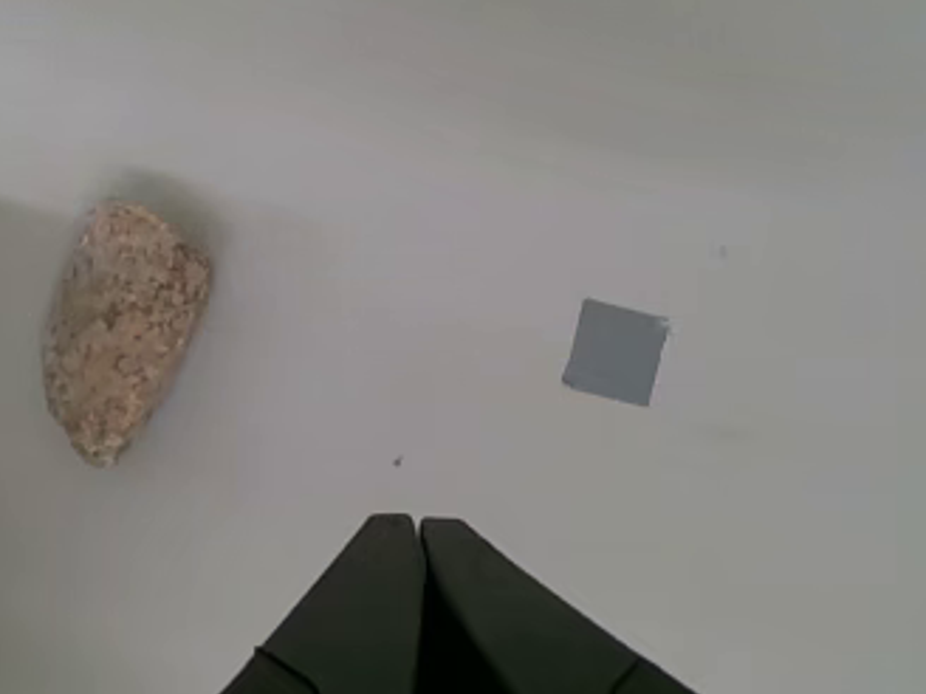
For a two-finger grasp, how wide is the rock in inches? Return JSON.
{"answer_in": 1.5}
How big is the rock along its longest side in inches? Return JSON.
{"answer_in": 2.5}
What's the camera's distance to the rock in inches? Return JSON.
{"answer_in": 11.7}
